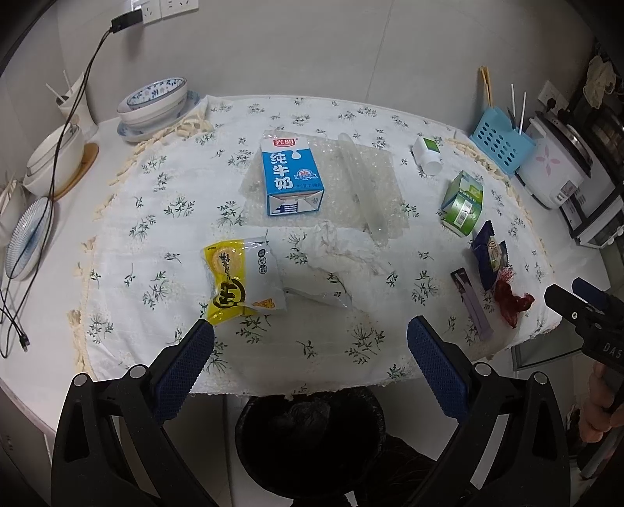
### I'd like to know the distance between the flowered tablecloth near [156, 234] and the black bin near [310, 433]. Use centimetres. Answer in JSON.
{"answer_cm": 62.4}

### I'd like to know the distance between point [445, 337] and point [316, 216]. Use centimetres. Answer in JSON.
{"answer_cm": 22.5}

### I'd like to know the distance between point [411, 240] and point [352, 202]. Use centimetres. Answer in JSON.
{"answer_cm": 9.7}

